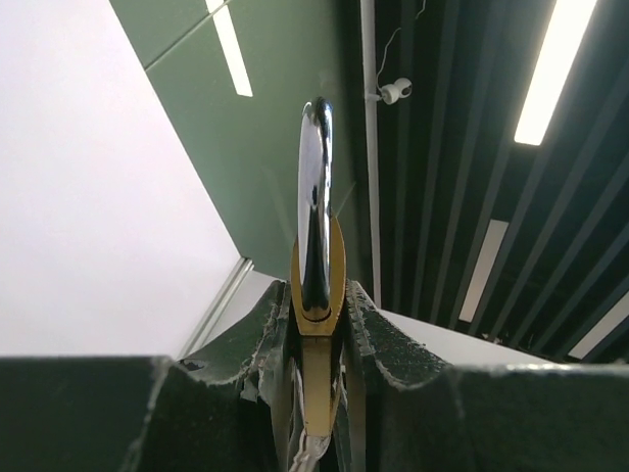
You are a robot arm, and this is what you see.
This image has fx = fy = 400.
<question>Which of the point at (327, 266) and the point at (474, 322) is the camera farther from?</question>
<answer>the point at (474, 322)</answer>
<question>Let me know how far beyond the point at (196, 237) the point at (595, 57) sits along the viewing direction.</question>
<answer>0.44m</answer>
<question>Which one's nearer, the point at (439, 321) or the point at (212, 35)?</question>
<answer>the point at (212, 35)</answer>
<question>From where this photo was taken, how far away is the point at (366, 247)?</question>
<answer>2.45m</answer>
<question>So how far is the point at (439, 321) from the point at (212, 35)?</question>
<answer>2.73m</answer>
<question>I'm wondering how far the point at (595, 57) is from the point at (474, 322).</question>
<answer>2.06m</answer>
